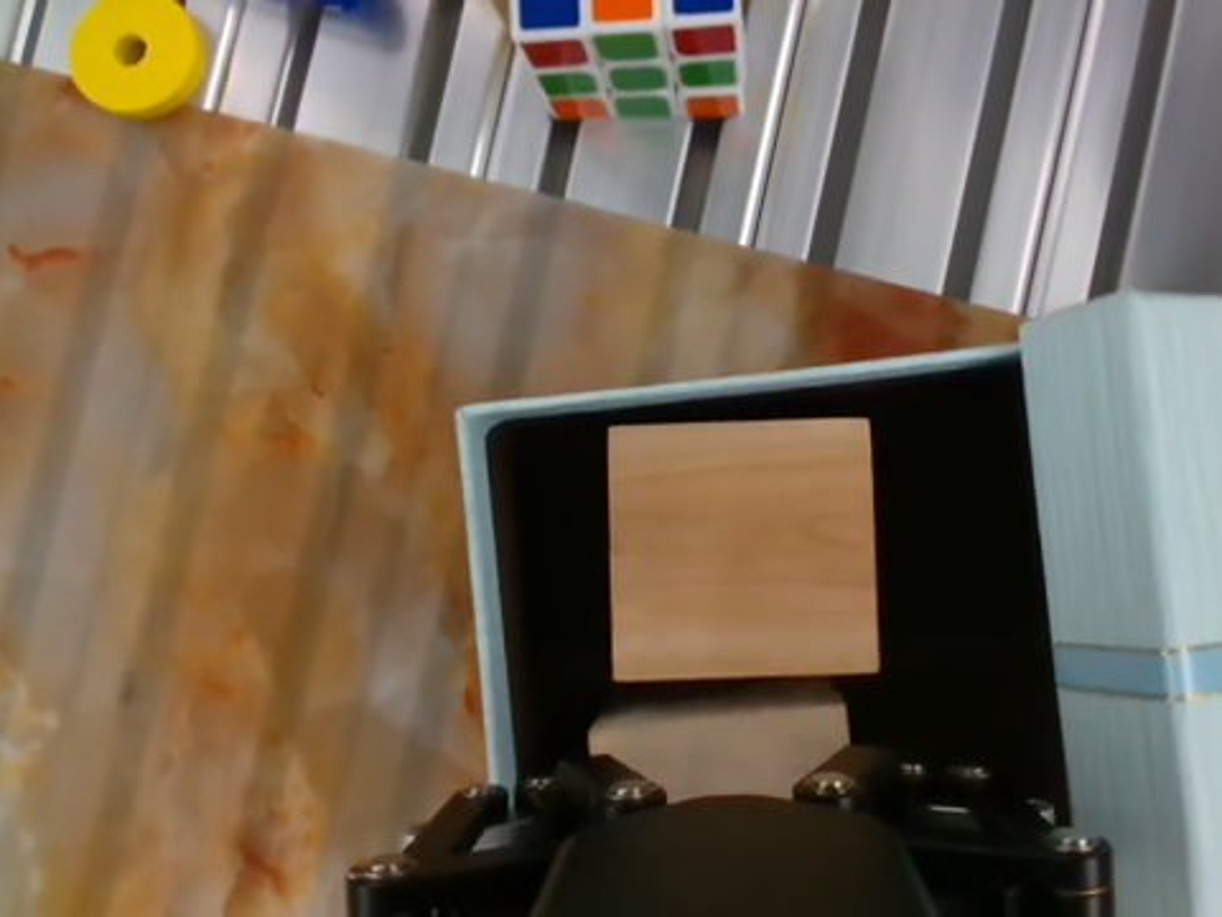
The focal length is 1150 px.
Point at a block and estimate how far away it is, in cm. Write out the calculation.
Pixel: (742, 497)
Edge pixels: (611, 553), (874, 545)
Span in the image = √((874 - 611)² + (553 - 545)²) = 263 px
Real span ≈ 5.9 cm
Distance = focal length · real span / span in the image = 1150 · 5.9 / 263 = 25.8 cm
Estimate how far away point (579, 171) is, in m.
0.328
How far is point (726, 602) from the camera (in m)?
0.259
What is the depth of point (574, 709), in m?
0.268
